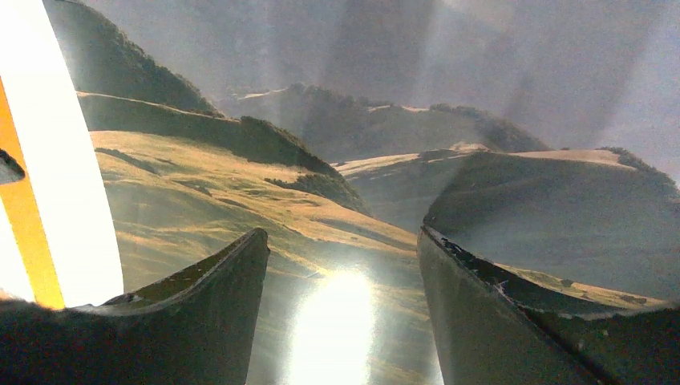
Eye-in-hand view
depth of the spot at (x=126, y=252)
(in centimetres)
Approx. 24.1 cm
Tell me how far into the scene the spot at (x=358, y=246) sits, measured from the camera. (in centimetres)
Approx. 16.7 cm
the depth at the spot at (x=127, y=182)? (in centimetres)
Approx. 20.8 cm
